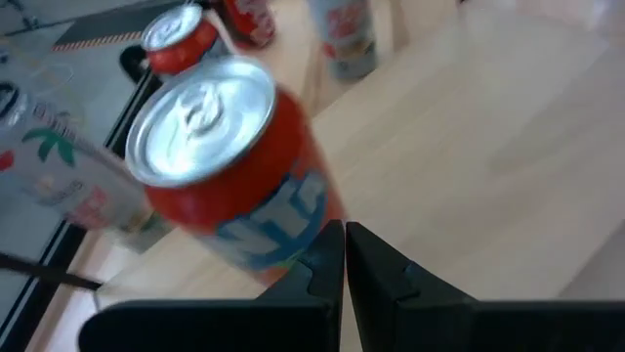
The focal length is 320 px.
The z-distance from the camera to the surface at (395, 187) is 21 centimetres.
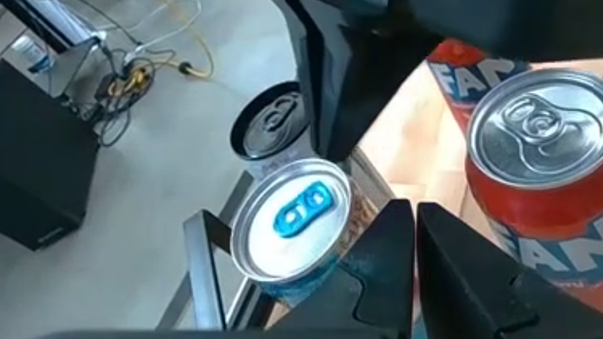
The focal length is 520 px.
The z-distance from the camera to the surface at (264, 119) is 29 centimetres.
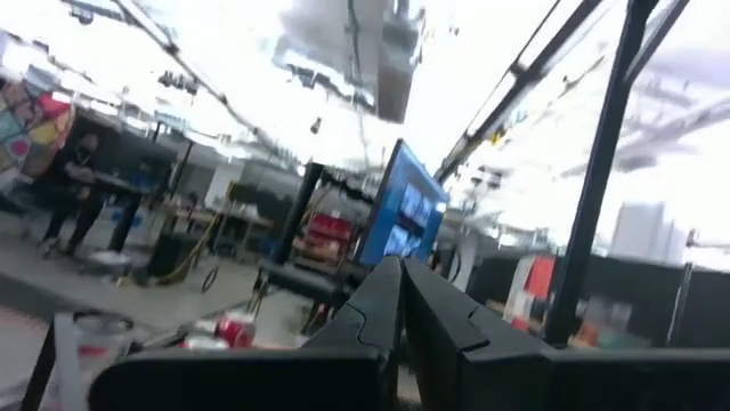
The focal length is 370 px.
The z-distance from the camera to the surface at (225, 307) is 389 centimetres.
